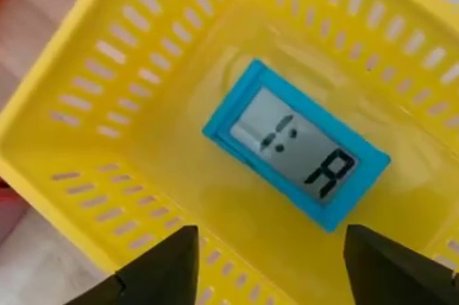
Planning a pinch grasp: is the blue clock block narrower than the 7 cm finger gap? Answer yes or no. yes
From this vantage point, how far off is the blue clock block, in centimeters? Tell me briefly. About 14.4 cm.
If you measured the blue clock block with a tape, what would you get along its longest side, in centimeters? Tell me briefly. close to 6.3 cm
